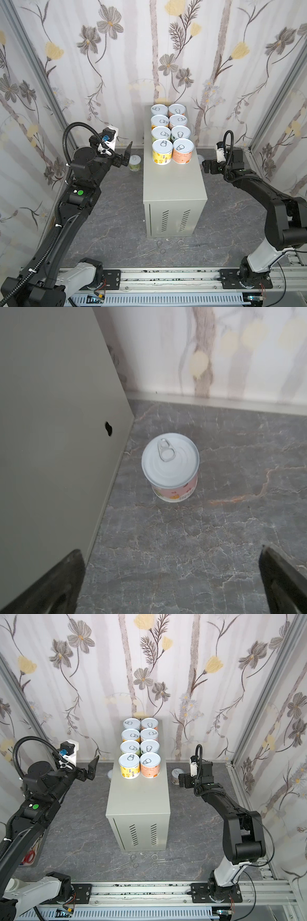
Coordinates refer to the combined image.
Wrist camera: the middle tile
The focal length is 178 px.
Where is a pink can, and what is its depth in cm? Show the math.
Location: (170, 466)
Endpoints: (141, 463), (198, 470)
Span in the image = sqrt((198 - 141)**2 + (470 - 463)**2) = 57 px
Real span ~ 7.4 cm
Depth = focal length * real span / span in the image = 178 * 7.4 / 57 = 23.1 cm
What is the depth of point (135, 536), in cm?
25.2
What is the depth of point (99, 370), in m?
0.223
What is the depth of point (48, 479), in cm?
16.4
